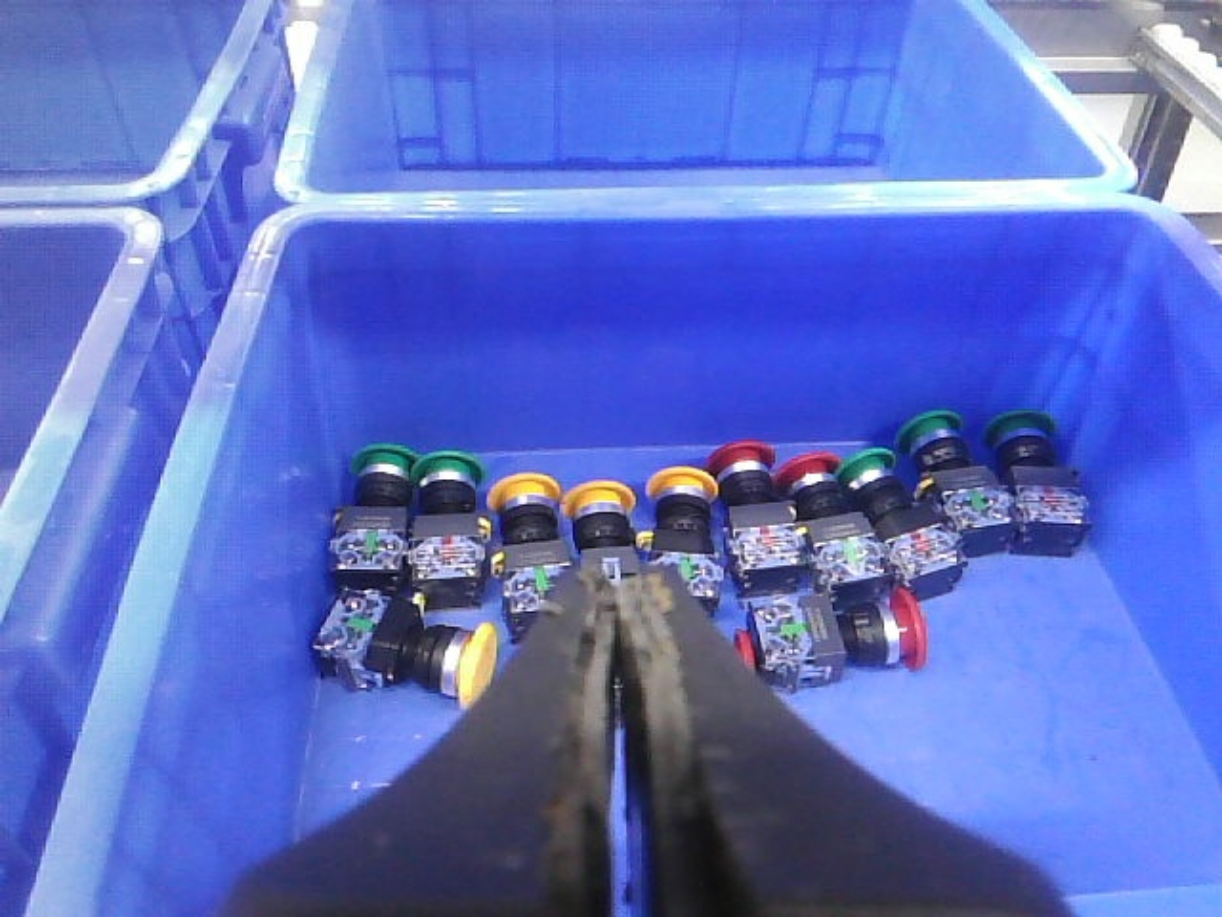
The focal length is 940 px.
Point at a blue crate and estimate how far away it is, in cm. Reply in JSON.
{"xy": [846, 96], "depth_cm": 72.0}
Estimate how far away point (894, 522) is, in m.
0.47
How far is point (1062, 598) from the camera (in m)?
0.48
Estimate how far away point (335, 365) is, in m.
0.46
